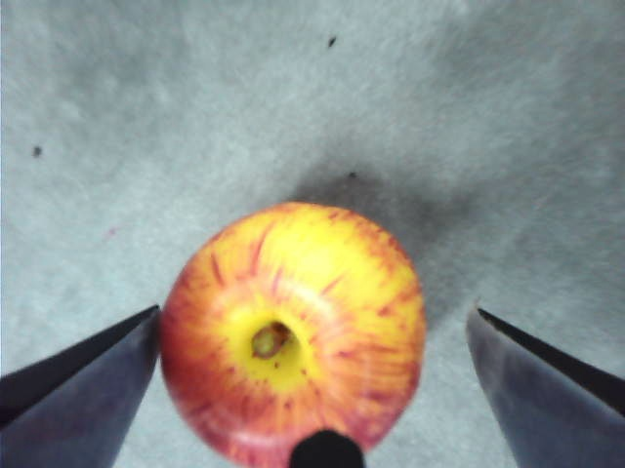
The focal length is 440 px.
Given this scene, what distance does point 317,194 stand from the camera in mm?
159

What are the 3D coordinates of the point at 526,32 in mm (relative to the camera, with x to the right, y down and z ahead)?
(68, -66, 146)

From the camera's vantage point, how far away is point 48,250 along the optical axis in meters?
0.173

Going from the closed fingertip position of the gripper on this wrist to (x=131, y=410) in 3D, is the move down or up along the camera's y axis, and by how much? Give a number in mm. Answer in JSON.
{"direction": "down", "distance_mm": 19}

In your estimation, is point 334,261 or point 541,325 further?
point 541,325

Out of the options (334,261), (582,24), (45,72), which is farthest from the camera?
(45,72)

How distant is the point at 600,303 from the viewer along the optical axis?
15.3 cm

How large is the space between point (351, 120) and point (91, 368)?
0.109 m

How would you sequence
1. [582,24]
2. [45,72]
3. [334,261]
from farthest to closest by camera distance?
[45,72], [582,24], [334,261]

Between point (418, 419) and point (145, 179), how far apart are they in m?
0.136

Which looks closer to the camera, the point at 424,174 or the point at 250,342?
the point at 250,342

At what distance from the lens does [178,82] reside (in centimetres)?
15.9

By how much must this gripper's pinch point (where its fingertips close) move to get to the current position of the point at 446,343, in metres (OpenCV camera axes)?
(0.046, 0.015, 0.027)

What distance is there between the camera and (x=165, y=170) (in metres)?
0.163

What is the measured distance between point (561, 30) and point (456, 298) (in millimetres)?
96

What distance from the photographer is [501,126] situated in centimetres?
15.0

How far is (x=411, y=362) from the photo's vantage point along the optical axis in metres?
0.102

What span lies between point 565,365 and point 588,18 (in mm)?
115

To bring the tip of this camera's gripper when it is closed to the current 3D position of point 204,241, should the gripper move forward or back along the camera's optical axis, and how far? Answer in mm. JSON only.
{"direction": "forward", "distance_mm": 31}

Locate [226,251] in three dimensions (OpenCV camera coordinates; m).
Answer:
(-0.022, 0.004, 0.105)

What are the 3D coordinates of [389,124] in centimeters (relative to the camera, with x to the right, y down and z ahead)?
(2.4, -3.8, 15.3)

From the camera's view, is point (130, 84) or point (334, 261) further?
point (130, 84)

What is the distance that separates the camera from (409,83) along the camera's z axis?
15.1 cm

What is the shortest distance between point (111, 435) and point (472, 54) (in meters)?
0.153

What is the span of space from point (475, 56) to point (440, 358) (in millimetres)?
107

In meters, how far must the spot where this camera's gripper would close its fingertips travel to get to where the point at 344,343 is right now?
0.038

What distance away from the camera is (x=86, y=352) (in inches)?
3.85
